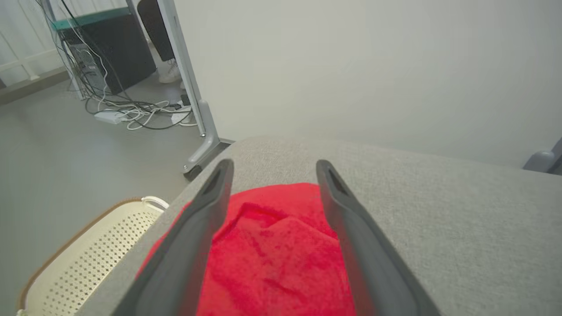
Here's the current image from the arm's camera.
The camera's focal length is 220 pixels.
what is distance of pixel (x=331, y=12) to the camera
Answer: Around 45.2 centimetres.
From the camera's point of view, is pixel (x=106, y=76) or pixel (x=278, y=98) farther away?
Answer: I'd go with pixel (x=106, y=76).
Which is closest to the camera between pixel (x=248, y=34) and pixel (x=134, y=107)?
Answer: Pixel (x=248, y=34) is closer.
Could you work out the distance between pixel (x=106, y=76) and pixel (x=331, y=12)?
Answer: Straight line: 161.8 centimetres.
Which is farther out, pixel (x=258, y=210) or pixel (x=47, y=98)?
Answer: That's pixel (x=47, y=98).
